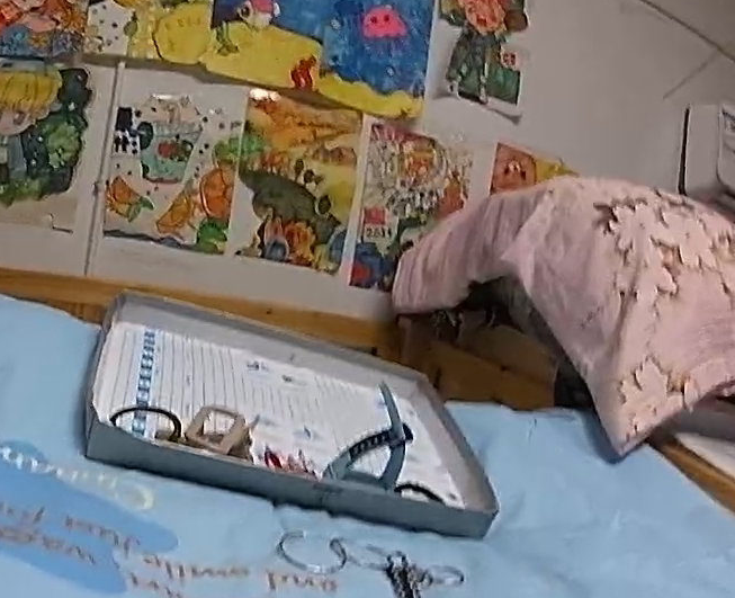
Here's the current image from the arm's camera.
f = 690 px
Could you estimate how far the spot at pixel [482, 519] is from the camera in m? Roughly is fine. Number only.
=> 0.6
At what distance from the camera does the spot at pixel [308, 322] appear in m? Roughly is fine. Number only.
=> 1.5
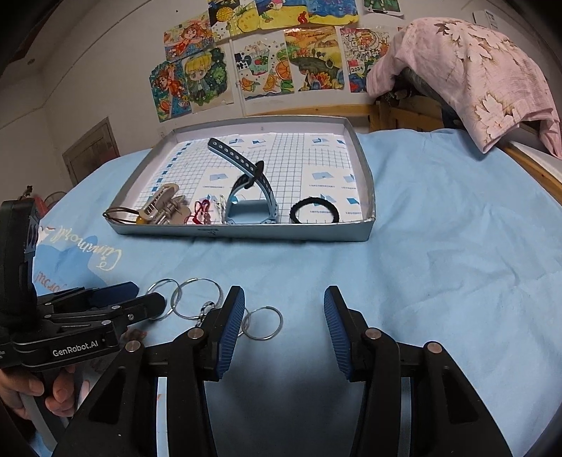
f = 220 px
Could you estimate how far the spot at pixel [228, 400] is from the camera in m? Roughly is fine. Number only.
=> 0.1
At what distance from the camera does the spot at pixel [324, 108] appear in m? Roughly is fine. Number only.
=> 0.9
